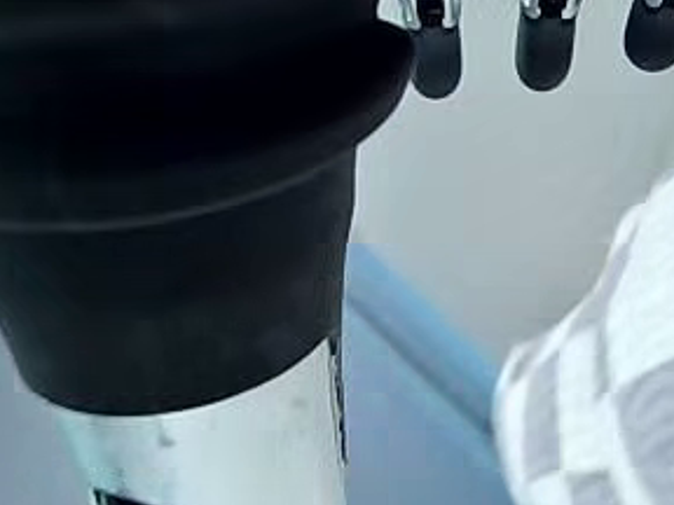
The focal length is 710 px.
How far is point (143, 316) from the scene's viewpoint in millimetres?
75

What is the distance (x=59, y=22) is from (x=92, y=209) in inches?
0.60

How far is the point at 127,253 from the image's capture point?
7.2cm

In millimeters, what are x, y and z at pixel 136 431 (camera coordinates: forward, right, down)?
(81, -21, 19)

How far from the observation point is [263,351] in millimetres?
78

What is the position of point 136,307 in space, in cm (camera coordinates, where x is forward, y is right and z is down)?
(7.4, -1.9, 0.5)

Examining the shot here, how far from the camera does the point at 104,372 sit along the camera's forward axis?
7.9 cm

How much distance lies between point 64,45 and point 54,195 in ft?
0.040

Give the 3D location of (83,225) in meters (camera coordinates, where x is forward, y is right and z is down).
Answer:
(0.065, -0.022, -0.002)

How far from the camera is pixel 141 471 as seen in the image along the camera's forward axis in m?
0.084

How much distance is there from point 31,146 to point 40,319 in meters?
0.024

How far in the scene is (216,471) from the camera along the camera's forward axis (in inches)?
3.25

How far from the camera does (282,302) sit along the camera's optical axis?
2.99 inches

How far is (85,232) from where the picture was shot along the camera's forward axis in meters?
0.068

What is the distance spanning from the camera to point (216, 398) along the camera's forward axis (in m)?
0.081
